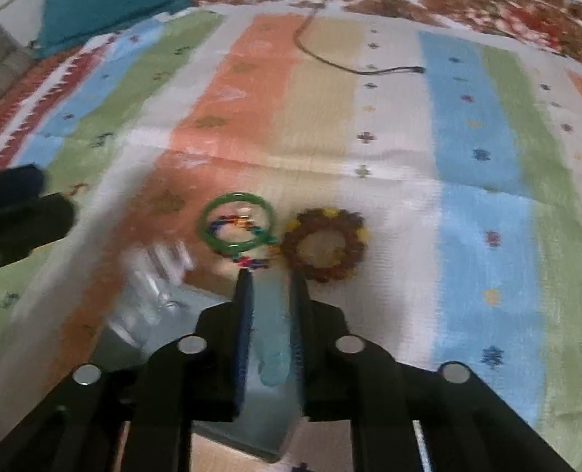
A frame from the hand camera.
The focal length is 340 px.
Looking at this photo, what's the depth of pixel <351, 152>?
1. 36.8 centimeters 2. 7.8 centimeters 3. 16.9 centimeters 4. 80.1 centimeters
1.
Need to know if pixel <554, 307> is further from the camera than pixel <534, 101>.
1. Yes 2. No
2.
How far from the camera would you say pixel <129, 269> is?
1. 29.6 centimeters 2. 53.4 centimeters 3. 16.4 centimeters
1.
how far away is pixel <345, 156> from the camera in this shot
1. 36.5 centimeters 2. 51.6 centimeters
1.
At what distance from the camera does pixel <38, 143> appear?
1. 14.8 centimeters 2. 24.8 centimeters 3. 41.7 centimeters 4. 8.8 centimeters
3.
